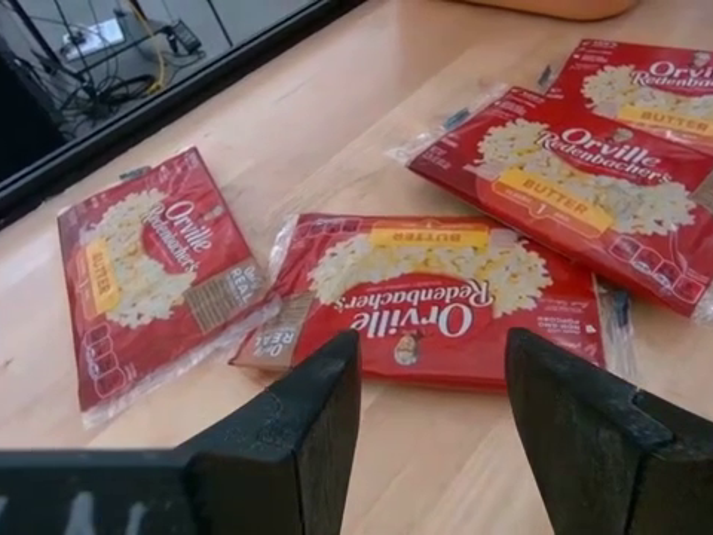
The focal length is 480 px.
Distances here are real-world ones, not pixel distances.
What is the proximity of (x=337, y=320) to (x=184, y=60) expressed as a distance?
281.1 centimetres

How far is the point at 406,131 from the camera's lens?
0.338 meters

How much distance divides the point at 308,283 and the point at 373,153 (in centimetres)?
12.5

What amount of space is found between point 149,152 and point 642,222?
1.146 feet

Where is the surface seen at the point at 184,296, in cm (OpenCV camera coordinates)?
(-8.8, 1.5, 25.6)

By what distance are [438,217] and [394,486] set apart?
0.138 metres

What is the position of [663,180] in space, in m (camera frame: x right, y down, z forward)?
(0.155, -0.044, 0.231)

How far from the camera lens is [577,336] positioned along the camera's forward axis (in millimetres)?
190

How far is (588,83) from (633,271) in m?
0.161

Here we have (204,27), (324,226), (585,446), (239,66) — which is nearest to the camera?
(585,446)

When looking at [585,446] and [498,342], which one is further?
[498,342]

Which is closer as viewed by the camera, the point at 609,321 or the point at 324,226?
the point at 609,321

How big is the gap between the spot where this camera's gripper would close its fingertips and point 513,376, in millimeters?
18

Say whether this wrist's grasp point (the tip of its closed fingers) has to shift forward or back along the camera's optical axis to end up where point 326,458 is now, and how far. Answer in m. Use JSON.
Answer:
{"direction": "back", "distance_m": 0.035}

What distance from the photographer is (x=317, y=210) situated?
0.301 m

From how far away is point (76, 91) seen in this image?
8.237 ft

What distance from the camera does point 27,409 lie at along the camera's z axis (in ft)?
0.807

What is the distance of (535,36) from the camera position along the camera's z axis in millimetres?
391

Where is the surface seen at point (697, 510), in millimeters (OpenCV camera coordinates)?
(35, 25, 47)

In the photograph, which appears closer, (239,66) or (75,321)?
(75,321)

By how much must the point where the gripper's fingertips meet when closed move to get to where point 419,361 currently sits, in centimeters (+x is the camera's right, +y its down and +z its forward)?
(0.8, 1.9, 8.9)

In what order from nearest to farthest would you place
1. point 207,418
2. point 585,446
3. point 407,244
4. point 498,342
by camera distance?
point 585,446, point 498,342, point 207,418, point 407,244

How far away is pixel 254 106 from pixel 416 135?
15.2 cm

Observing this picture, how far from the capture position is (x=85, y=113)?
2414mm

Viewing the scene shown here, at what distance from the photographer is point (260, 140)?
1.210ft

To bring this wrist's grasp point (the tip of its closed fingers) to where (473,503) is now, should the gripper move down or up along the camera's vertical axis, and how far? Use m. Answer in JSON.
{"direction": "down", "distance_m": 0.066}

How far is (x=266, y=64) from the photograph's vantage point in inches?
17.83
